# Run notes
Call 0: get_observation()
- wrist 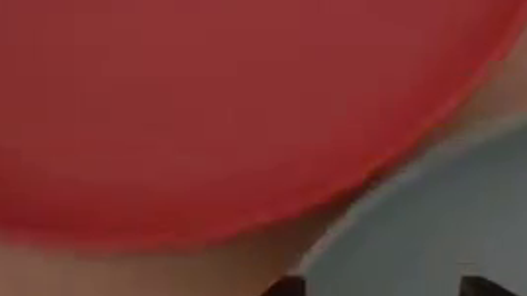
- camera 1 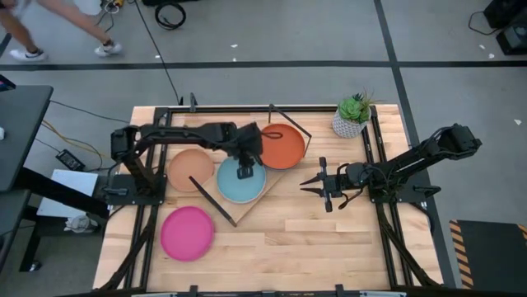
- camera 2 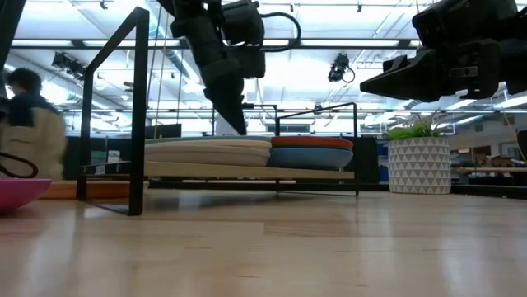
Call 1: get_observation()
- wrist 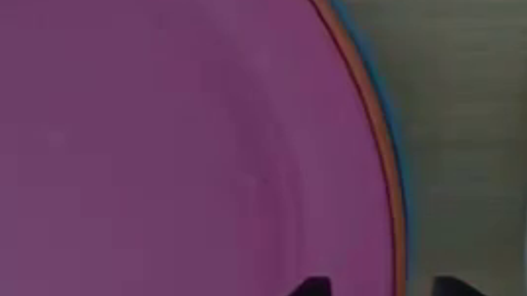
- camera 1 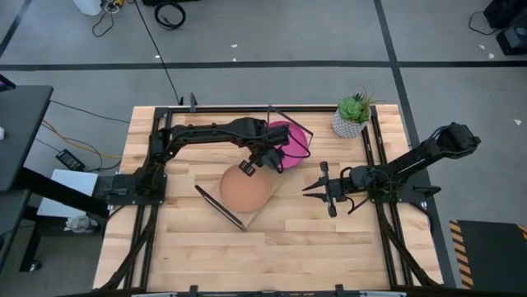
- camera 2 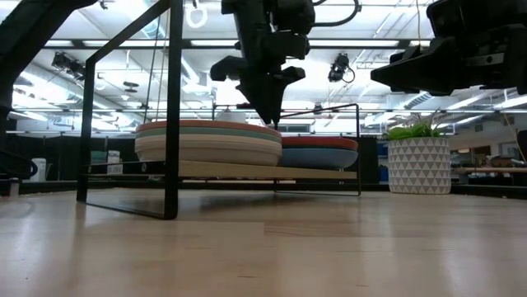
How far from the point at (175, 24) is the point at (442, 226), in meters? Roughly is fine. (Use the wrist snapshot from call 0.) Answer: 0.08
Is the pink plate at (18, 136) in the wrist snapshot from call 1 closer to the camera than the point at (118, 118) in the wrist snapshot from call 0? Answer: No.
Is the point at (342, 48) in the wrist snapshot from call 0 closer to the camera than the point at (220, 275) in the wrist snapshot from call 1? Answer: Yes.
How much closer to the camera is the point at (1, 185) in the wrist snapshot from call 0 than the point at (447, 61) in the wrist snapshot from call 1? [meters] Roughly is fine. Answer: 0.02
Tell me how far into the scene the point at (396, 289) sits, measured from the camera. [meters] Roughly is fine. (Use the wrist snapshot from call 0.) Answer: 0.15
